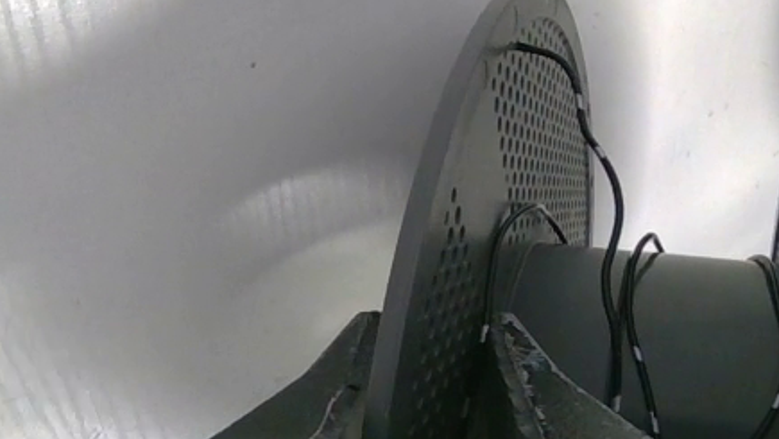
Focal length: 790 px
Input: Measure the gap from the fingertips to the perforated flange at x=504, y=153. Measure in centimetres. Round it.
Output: 4 centimetres.
